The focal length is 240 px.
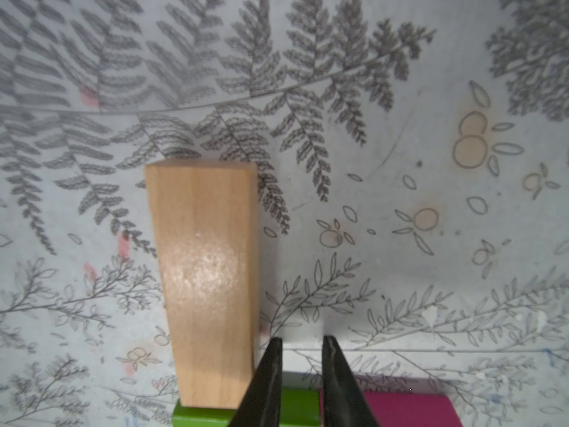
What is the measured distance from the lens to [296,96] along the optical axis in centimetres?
7.3

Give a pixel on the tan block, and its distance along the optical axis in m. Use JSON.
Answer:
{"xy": [204, 276], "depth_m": 0.078}

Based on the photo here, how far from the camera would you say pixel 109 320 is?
0.106 m

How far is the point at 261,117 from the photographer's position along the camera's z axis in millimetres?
76

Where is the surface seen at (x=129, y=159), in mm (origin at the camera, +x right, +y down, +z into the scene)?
(-51, -17, 84)

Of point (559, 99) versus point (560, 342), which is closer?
point (559, 99)

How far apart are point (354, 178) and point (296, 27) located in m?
0.045

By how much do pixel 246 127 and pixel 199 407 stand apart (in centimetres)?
10.5

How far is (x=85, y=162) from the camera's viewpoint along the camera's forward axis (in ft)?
0.280

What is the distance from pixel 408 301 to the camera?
93 mm

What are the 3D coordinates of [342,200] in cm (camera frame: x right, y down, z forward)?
(2.1, -0.4, 8.2)

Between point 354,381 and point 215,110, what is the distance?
0.285ft

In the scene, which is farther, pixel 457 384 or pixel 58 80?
pixel 457 384

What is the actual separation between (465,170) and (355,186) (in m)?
0.037

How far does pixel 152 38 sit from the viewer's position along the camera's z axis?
72mm

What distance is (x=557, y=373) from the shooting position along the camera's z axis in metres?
0.099

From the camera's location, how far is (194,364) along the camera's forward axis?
9.0cm
